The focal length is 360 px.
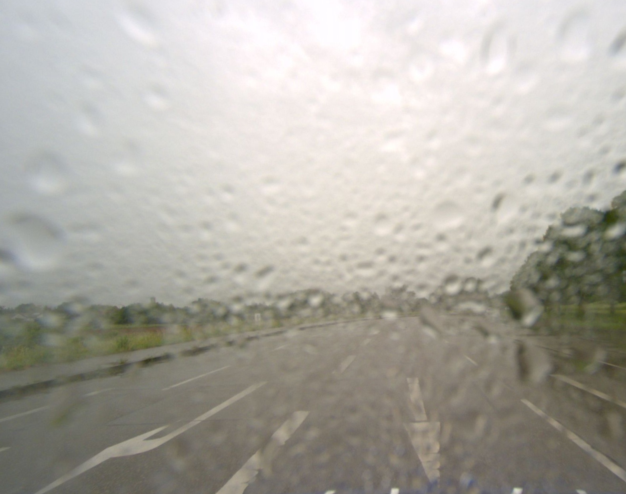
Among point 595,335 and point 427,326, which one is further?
point 427,326

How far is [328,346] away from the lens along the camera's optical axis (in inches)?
585

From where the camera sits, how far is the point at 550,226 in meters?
40.3

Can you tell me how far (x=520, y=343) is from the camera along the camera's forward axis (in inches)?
509

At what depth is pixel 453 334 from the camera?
18.1 meters

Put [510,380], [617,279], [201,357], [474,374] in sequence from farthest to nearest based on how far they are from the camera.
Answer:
[617,279], [201,357], [474,374], [510,380]

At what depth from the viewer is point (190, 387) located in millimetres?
8526

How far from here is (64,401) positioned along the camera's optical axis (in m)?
8.34

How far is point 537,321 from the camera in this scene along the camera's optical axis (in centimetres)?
2942

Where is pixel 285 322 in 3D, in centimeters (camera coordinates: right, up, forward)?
(-206, -655, 3166)

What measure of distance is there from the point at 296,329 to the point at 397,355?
55.0 ft

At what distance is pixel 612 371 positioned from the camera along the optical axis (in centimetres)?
686

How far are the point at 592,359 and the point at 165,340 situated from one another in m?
18.6

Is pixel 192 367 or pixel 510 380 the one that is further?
pixel 192 367

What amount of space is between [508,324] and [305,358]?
74.2 feet

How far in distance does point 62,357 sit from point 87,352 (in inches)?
32.6

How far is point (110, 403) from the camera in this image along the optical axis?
25.4 feet

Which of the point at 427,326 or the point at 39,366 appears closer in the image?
the point at 39,366

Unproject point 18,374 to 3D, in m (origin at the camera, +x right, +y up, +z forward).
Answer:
(-7.61, -3.56, 11.37)

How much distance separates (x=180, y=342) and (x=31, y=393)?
359 inches

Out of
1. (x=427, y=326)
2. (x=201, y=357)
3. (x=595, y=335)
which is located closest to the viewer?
(x=201, y=357)

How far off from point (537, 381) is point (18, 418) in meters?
9.62

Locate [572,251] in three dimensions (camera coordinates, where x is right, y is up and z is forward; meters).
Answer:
(25.11, -0.12, 30.91)
